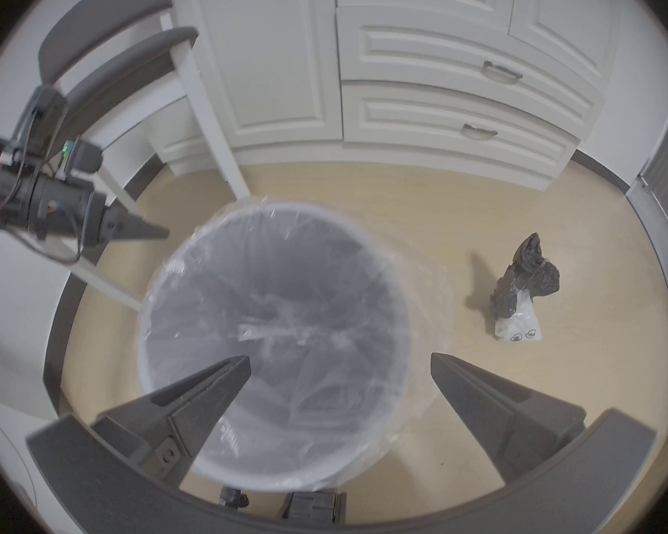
Q: Please identify which of the point at (344, 230) and the point at (466, 160) is nearest the camera.
A: point at (344, 230)
Q: Estimate how far from the lens the point at (285, 269) is. Report lengths in inches. Just the number.
A: 10.0
Q: Is the camera closer to the point at (287, 213) than to the point at (268, 170)? Reply YES or NO.
A: YES
Q: Estimate depth: the point at (354, 145). Report lengths in inches. Just the number.
A: 21.7
